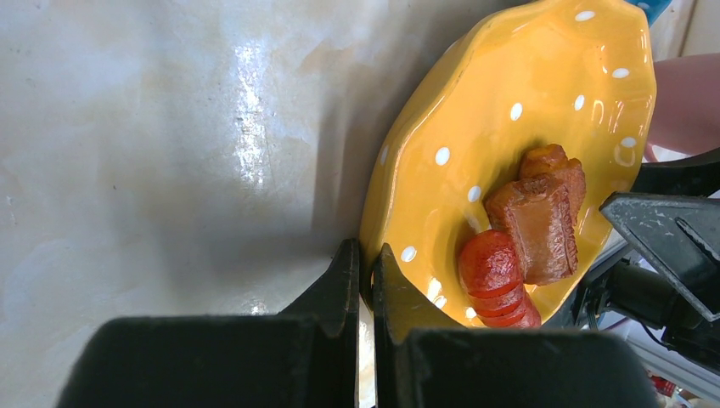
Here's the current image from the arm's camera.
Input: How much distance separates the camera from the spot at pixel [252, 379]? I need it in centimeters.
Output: 3.0 cm.
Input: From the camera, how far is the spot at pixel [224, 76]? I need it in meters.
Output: 0.100 m.
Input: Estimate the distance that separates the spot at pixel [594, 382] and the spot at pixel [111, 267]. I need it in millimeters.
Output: 110 mm.
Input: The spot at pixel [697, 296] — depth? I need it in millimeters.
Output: 197 mm.
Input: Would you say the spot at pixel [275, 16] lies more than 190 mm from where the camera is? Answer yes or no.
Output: No.
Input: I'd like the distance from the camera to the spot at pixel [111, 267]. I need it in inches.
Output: 3.8 in.
